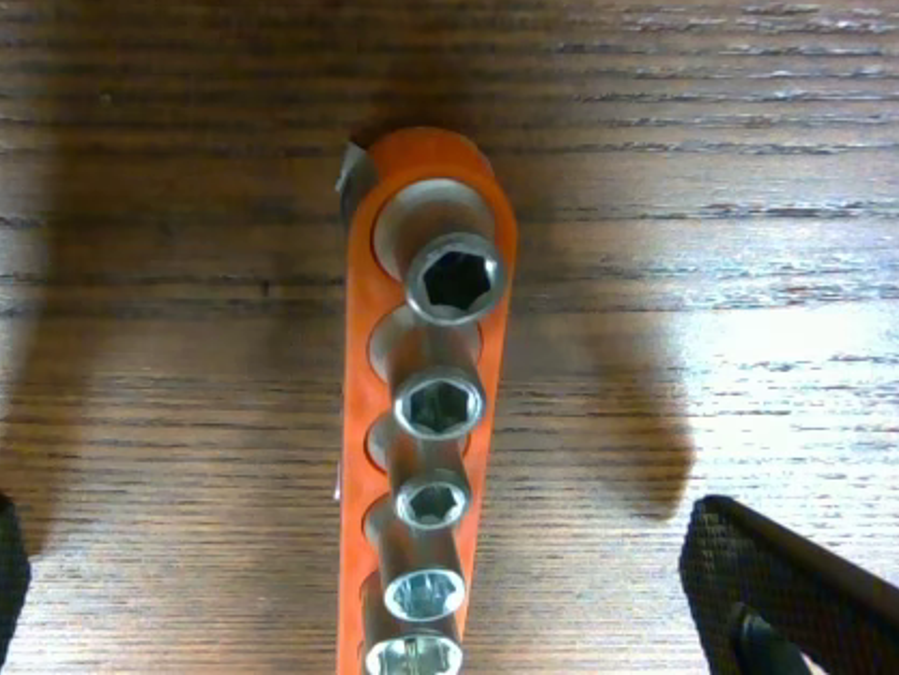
Give the fingertip-relative position of the orange socket rail, gripper frame. (Unit: centimetres) Leave out the unit. Positive means left and up and forward.

-0.6, 5.5, -0.6

